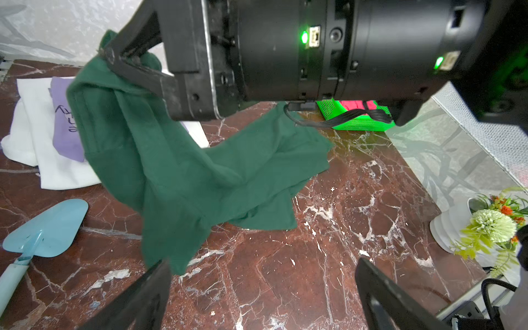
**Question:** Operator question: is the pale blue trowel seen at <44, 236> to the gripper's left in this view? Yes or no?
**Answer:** yes

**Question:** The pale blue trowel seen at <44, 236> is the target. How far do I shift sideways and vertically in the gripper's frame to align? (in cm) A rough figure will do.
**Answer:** left by 30 centimeters, down by 11 centimeters

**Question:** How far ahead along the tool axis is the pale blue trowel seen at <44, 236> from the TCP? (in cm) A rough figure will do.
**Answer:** 13 centimeters

